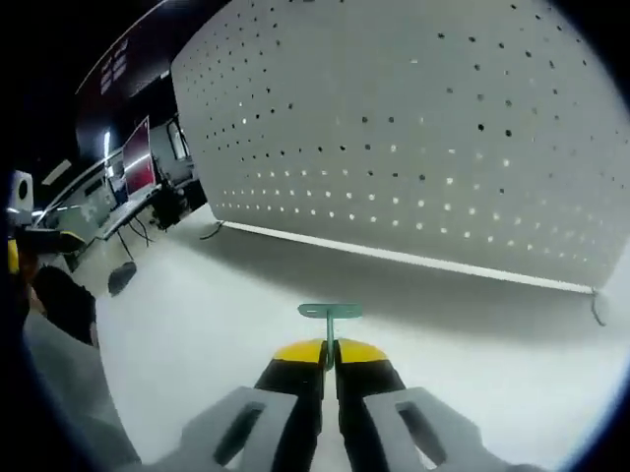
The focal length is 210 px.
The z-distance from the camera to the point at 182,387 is 5.1 inches.
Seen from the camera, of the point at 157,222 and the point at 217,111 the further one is the point at 157,222.
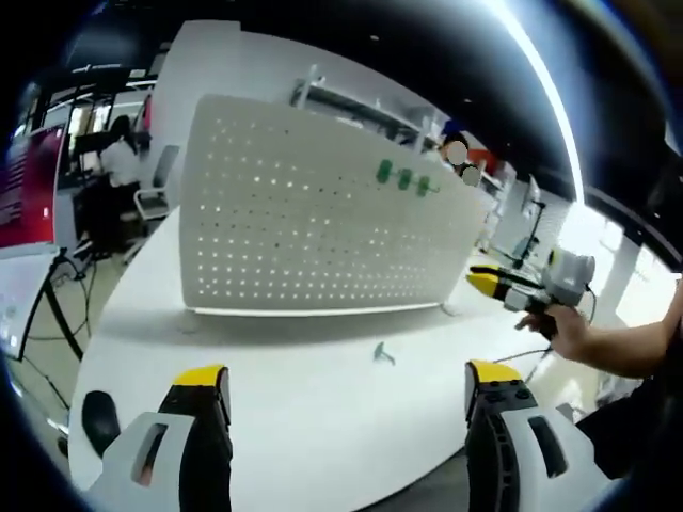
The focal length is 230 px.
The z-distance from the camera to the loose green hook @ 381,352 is 16.3 inches.
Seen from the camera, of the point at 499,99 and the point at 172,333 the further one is the point at 499,99.
